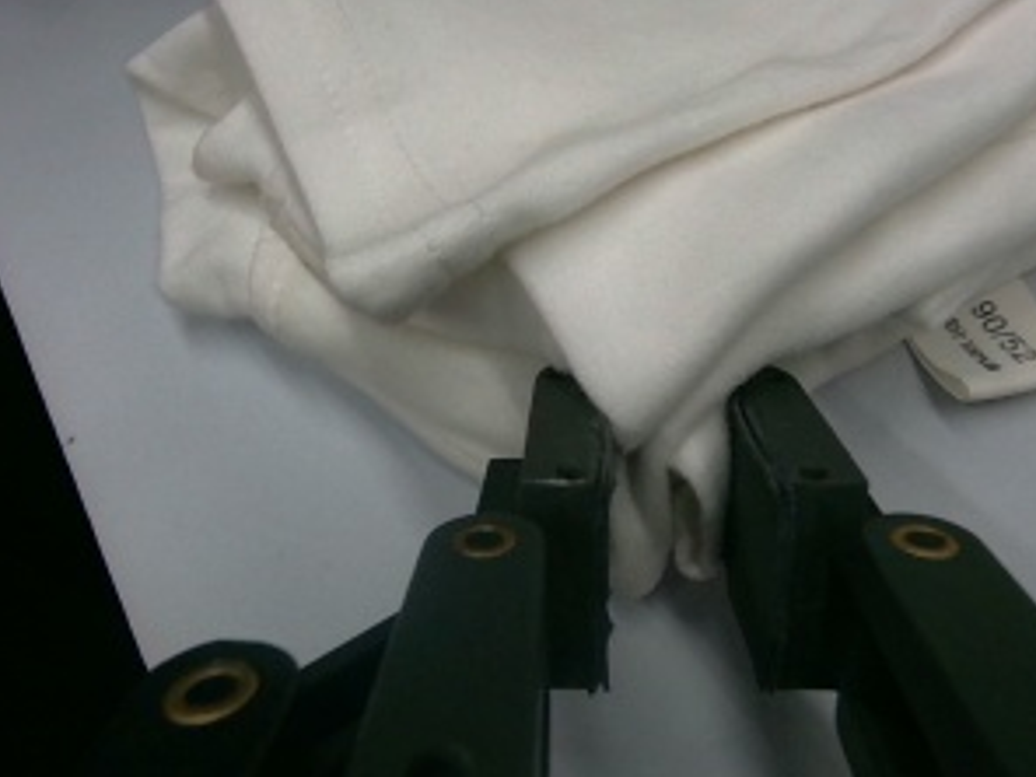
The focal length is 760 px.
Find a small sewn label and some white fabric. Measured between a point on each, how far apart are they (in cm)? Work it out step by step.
Small sewn label: at (1002, 337), depth ≈ 9.7 cm
White fabric: at (677, 386), depth ≈ 9.0 cm
Difference in the image plane ≈ 4.3 cm
Depth difference = 9.7 − 9.0 = 0.7 cm
Distance = √(difference in the image plane² + depth difference²) = √(4.3² + 0.7²) = 4.4 cm
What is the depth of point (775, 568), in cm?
7.1
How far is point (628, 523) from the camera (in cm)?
8.7
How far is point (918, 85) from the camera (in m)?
0.098
